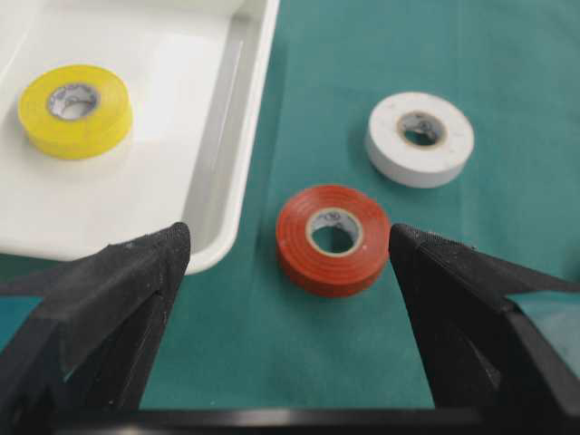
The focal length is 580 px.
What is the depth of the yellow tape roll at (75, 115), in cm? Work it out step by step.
Physical span: about 7.2 cm
Opposite edges: (23, 125), (127, 99)
Span in the image = sqrt((127 - 23)^2 + (125 - 99)^2) = 107 px
Distance = focal length * physical span / span in the image = 580 * 7.2 / 107 = 39.0 cm
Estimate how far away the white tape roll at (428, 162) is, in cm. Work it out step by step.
Physical span: about 7.4 cm
Opposite edges: (369, 123), (469, 156)
Span in the image = sqrt((469 - 369)^2 + (156 - 123)^2) = 105 px
Distance = focal length * physical span / span in the image = 580 * 7.4 / 105 = 40.9 cm
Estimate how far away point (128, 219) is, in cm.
37.8
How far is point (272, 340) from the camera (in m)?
0.341
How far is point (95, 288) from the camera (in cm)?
10.6
